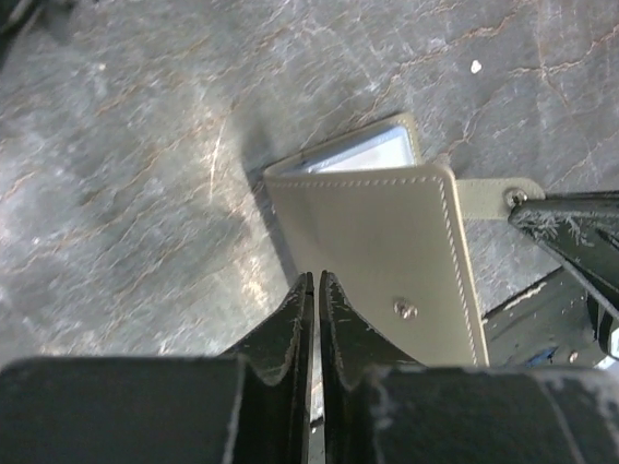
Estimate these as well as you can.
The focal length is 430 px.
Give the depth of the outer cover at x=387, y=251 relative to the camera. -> about 139 millimeters
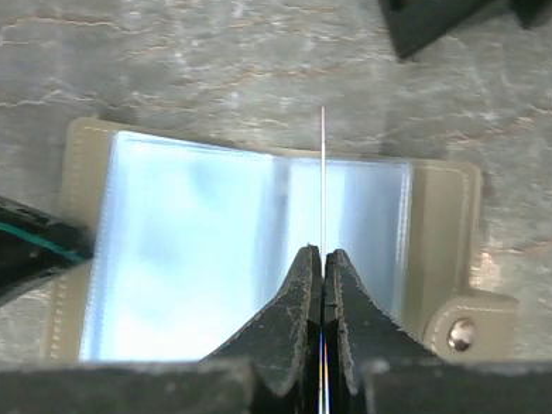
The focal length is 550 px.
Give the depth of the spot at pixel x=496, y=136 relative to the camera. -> about 208 millimeters
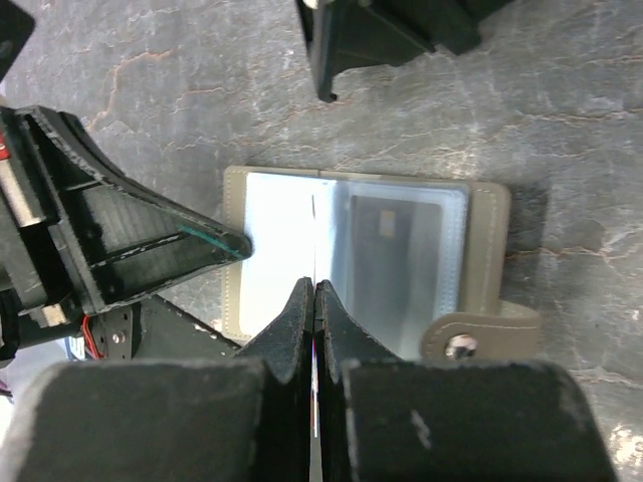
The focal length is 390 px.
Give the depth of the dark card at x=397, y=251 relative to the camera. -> about 174 millimeters
